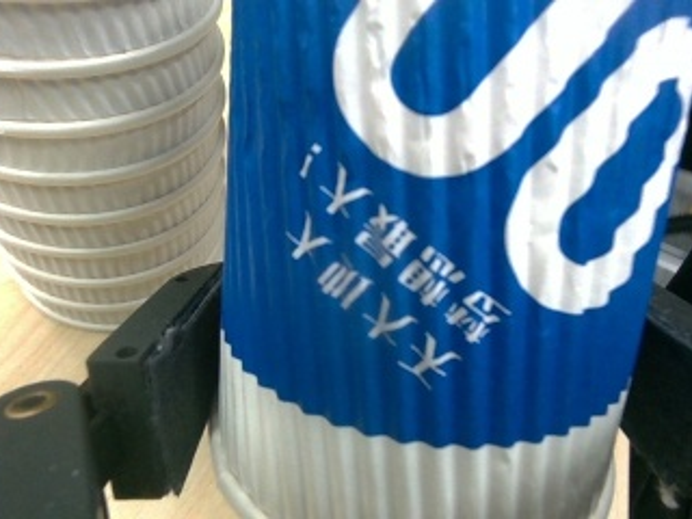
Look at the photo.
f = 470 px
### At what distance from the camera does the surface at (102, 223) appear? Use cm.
12.9 cm

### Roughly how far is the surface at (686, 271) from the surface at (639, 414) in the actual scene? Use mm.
425 mm

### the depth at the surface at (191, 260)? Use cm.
16.7 cm

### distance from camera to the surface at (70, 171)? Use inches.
4.5 in

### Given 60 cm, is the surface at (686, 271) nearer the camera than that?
yes

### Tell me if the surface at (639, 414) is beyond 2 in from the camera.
yes

